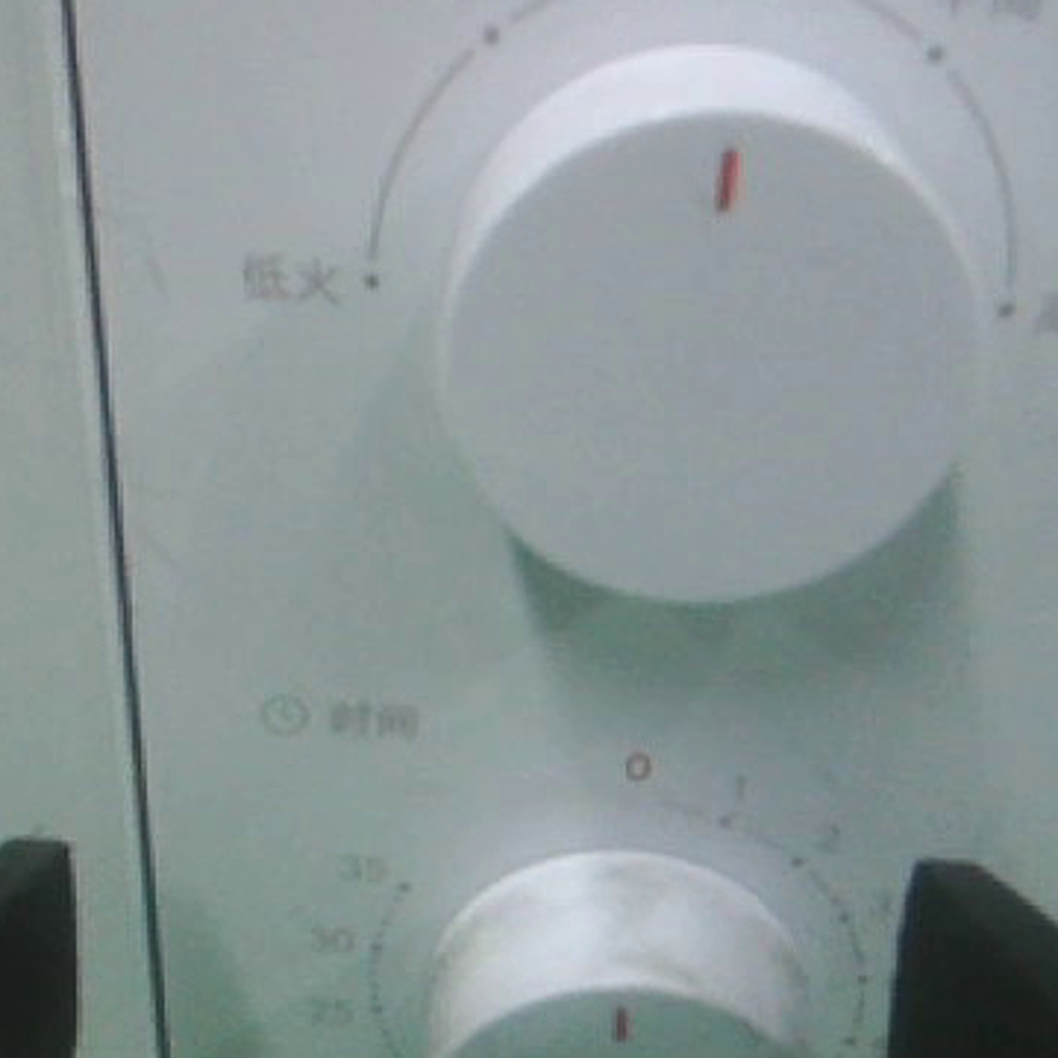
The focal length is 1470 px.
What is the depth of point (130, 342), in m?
0.12
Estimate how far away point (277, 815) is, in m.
0.14
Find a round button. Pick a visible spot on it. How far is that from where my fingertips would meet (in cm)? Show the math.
Where the fingertips would meet: pixel (503, 951), depth ≈ 12.0 cm
Round button: pixel (718, 307), depth ≈ 9.8 cm
Forward = object depth - fingertip depth = 9.8 - 12.0 = -2.2 cm
Right of the fingertips ≈ 1.4 cm
Down from the fingertips ≈ -4.9 cm
Straight-line distance = √(forward² + right² + down²) = √((-2.2)² + 1.4² + (-4.9)²) = 5.6 cm
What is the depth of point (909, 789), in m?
0.13
